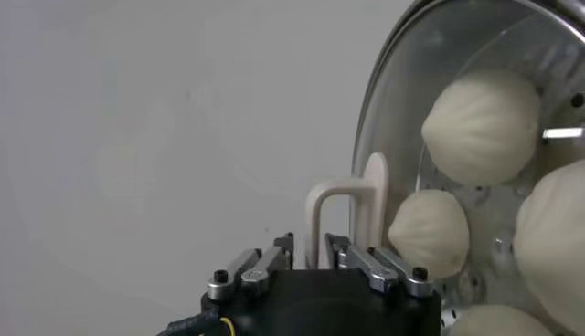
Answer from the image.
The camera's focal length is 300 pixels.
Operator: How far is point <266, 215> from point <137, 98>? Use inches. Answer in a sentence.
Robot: The estimated distance from point <137, 98> to point <266, 215> is 11.4 inches.
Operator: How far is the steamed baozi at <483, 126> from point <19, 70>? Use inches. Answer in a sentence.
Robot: The estimated distance from point <19, 70> to the steamed baozi at <483, 126> is 25.8 inches.
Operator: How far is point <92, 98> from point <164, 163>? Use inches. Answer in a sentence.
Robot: The estimated distance from point <164, 163> to point <92, 98> is 6.2 inches.
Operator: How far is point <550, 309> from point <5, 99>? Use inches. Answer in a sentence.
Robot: The estimated distance from point <5, 99> to point <550, 309> is 27.8 inches.
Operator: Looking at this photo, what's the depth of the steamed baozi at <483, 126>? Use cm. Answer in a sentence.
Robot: The steamed baozi at <483, 126> lies at roughly 17.7 centimetres from the camera.
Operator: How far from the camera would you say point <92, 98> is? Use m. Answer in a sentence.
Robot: Point <92, 98> appears at a camera distance of 0.490 metres.
